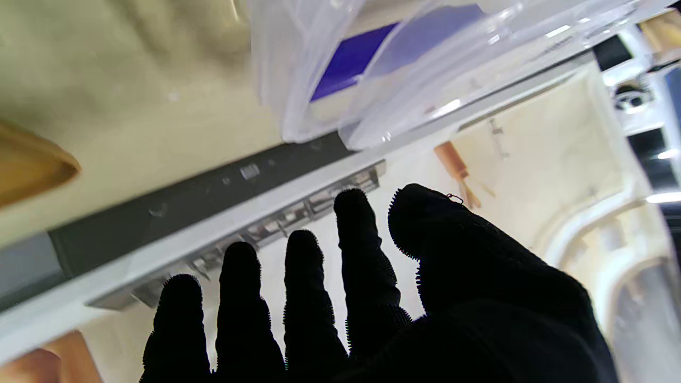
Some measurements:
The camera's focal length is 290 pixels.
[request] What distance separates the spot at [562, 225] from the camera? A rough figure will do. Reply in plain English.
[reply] The estimated depth of the spot at [562, 225] from the camera is 73 cm.
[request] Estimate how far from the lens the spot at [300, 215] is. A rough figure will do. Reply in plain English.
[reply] From where the picture was taken, the spot at [300, 215] is about 48 cm away.
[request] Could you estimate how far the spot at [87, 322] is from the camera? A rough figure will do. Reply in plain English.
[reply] As far as I can tell, the spot at [87, 322] is 34 cm from the camera.
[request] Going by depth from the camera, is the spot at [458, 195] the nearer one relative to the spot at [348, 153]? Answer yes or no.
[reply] no
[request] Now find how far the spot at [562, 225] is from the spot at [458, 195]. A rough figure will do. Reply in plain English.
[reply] A string stretched from the spot at [458, 195] to the spot at [562, 225] would measure 33 cm.
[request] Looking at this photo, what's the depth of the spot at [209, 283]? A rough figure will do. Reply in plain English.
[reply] As far as I can tell, the spot at [209, 283] is 41 cm from the camera.
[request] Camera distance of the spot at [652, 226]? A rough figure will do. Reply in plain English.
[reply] Seen from the camera, the spot at [652, 226] lies at a depth of 82 cm.
